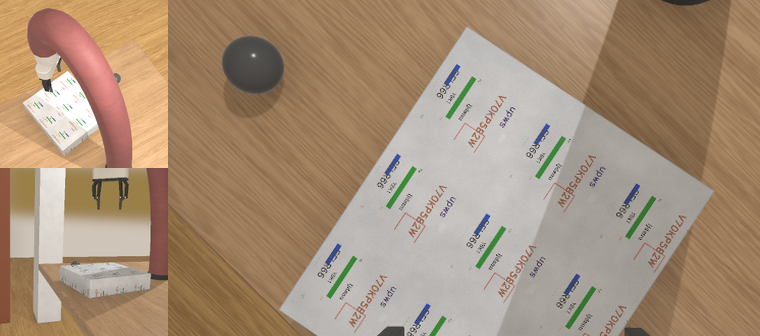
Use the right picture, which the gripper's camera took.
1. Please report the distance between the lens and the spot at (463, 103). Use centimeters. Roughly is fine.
around 37 cm
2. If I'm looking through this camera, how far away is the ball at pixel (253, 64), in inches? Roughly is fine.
around 16 in
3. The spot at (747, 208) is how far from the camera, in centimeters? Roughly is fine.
around 41 cm
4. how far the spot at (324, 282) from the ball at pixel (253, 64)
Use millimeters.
around 165 mm
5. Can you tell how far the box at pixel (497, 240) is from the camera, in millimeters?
around 368 mm
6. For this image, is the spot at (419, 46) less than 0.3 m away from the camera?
no
